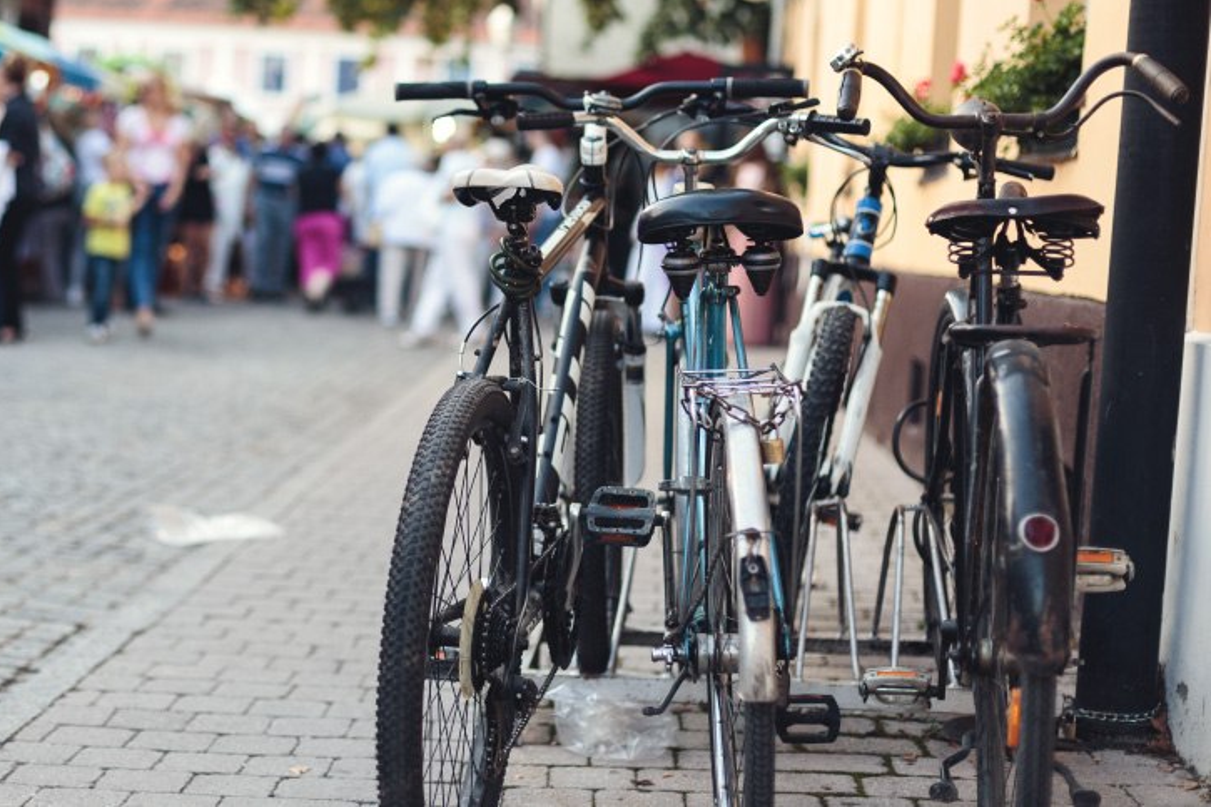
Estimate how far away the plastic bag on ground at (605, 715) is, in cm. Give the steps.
Endpoints: (553, 719), (677, 722)
Physical span ≈ 30.2 cm
Span in pixels = √((677 − 553)² + (722 − 719)²) = 124 px
Focal length ≈ 1830 px
Depth = focal length × physical span ÷ span in pixels = 1830 × 30.2 ÷ 124 = 445.7 cm
